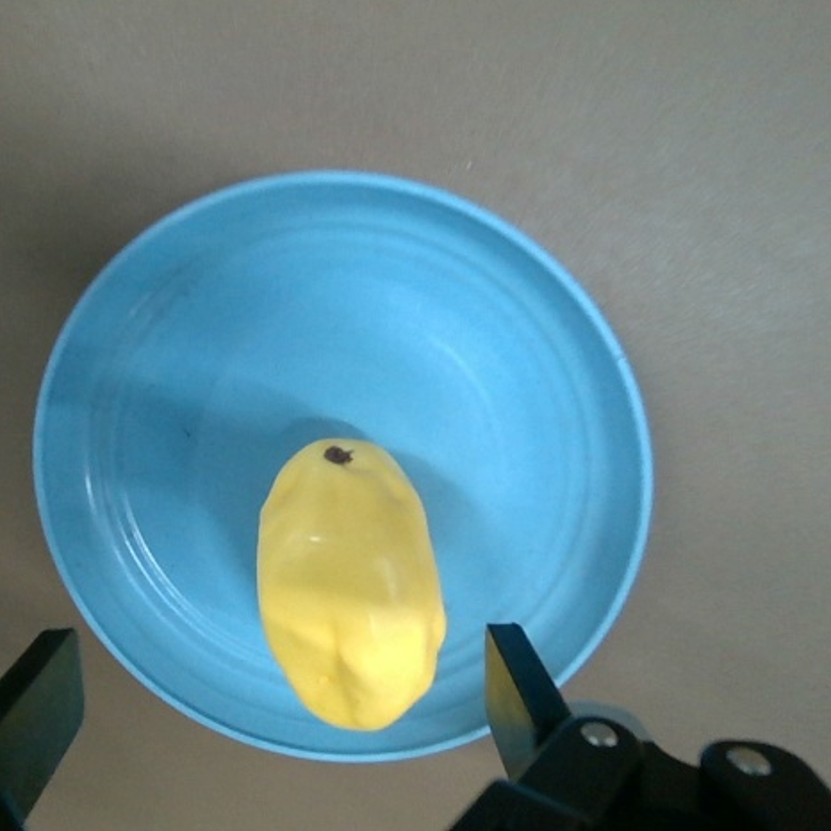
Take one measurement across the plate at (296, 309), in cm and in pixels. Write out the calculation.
Physical size ~ 19.6 cm
Opposite edges: (93, 628), (591, 300)
Size in the image = sqrt((591 - 93)**2 + (628 - 300)**2) = 596 px
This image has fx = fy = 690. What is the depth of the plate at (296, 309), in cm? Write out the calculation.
Depth = focal length * physical size / size in the image = 690 * 19.6 / 596 = 22.7 cm
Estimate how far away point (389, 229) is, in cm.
20.9
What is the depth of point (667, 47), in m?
0.200
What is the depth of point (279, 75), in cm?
21.6
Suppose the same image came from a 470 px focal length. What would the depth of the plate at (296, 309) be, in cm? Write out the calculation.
Depth = focal length * physical size / size in the image = 470 * 19.6 / 596 = 15.5 cm
